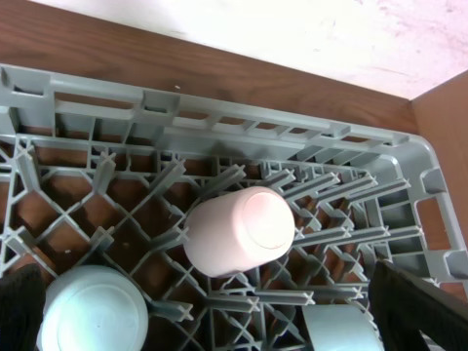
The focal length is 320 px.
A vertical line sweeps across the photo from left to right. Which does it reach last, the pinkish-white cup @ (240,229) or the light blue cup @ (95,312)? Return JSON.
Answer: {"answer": "the pinkish-white cup"}
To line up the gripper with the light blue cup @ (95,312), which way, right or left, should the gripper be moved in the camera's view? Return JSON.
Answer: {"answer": "left"}
